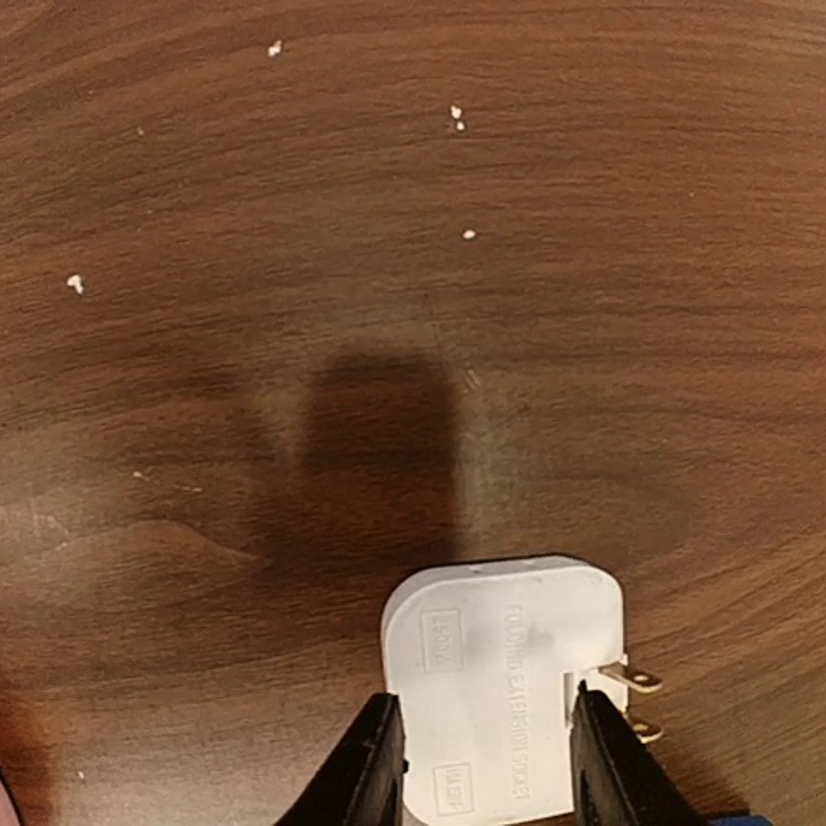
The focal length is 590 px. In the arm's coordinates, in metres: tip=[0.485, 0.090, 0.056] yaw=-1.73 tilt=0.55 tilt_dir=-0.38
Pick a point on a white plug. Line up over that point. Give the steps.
White plug: pixel (496, 663)
Spot straight below the gripper: (471, 676)
Error right in the picture: about 0.006 m
Error up in the picture: about 0.003 m
Picture right, in the arm's axes = (cos(yaw), sin(yaw)) = (cos(-1.73), sin(-1.73)) = (-0.159, -0.987)
Picture up, in the arm's axes = (-sin(yaw), cos(yaw)) = (0.987, -0.159)
Move = error right * picture right + error up * picture up = 0.006 * (-0.159, -0.987) + 0.003 * (0.987, -0.159) = (0.002, -0.006) m
Goal = tip + move = (0.485, 0.090) + (0.002, -0.006) = (0.487, 0.084) m
Distance to move = sqrt(0.002^2 + (-0.006)^2) = 0.006 m
Lined up before moving (within 0.02 m)? 0.006 < 0.02, so yes
